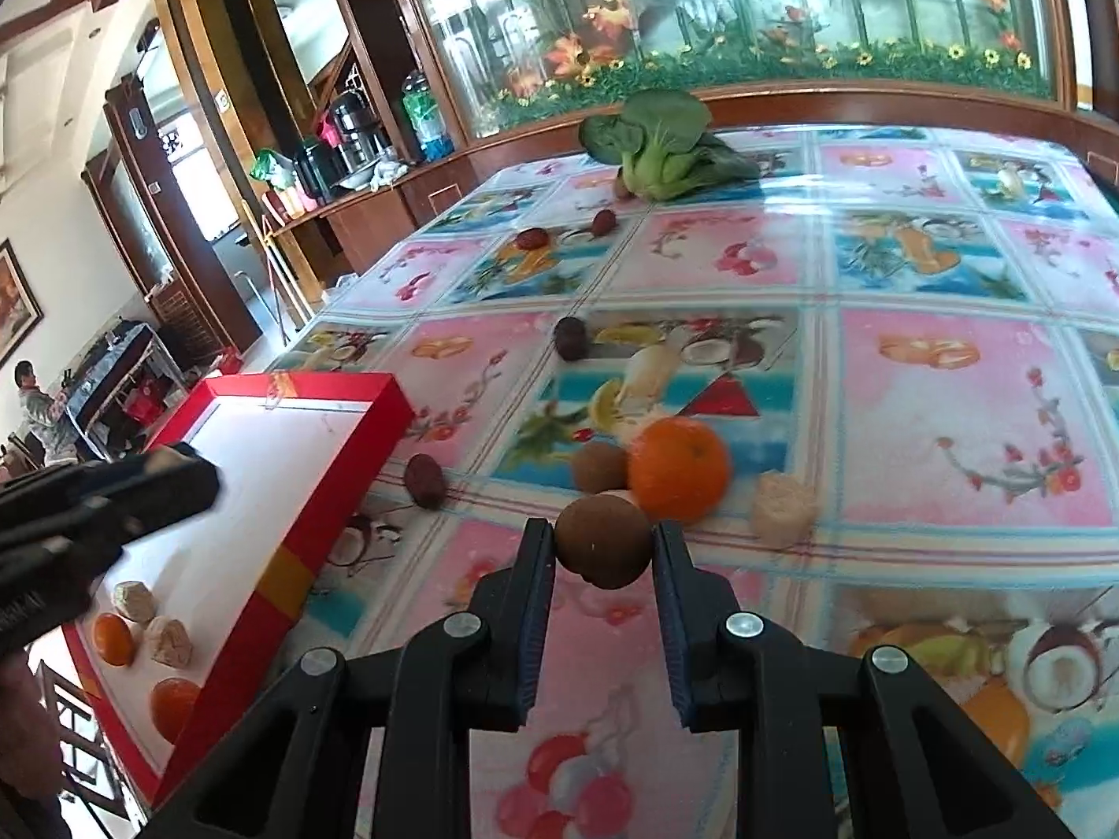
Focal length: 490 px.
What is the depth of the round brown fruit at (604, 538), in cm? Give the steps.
Real size ≈ 2.2 cm
Endpoints: (580, 576), (628, 502)
Size in pixels = √((628 - 580)² + (576 - 502)²) = 88 px
Depth = focal length × real size / size in pixels = 490 × 2.2 / 88 = 12.2 cm
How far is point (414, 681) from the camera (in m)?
0.062
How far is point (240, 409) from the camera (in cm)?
31.8
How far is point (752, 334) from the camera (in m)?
0.232
